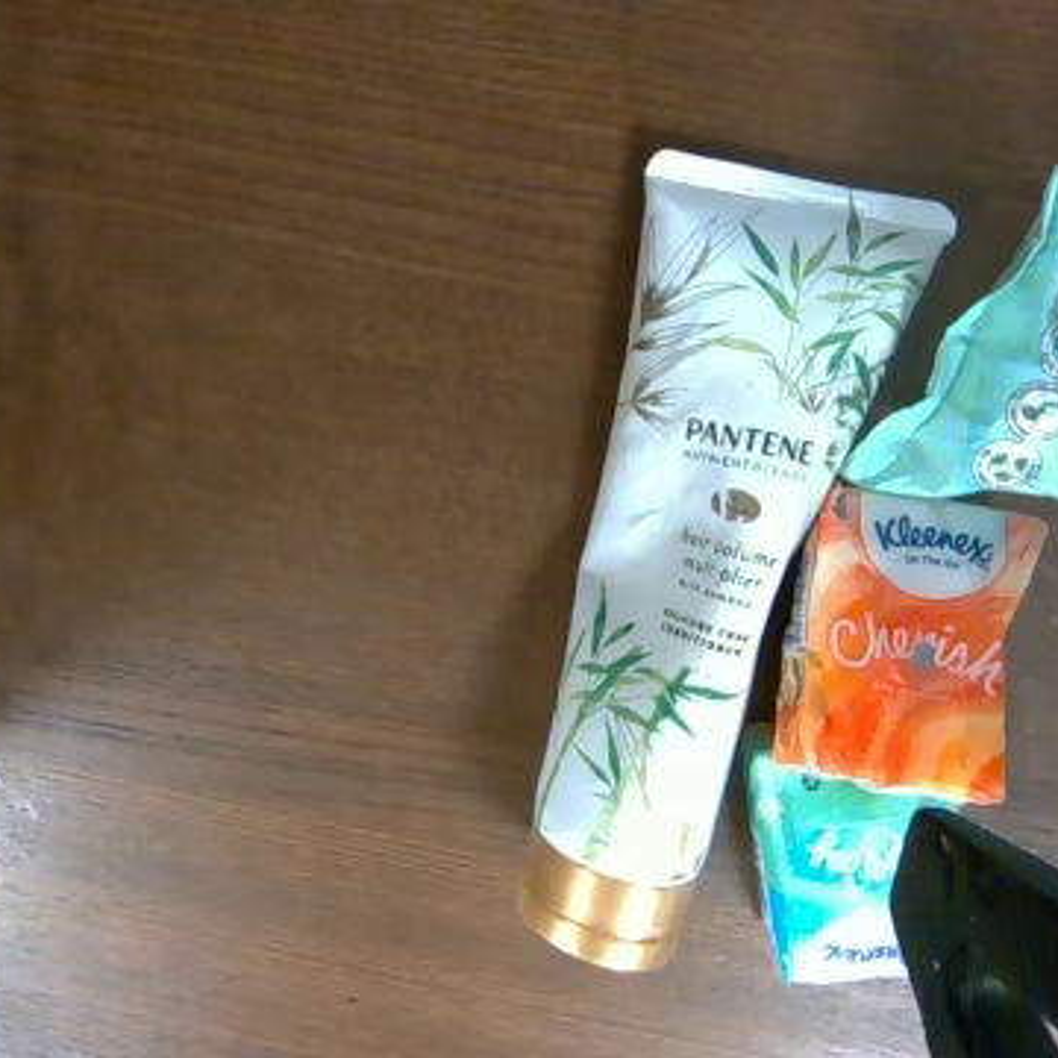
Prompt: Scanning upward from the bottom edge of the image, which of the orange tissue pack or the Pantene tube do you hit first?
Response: The orange tissue pack

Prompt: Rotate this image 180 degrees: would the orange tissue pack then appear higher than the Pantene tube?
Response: Yes

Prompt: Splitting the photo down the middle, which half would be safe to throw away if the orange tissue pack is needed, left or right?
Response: Left

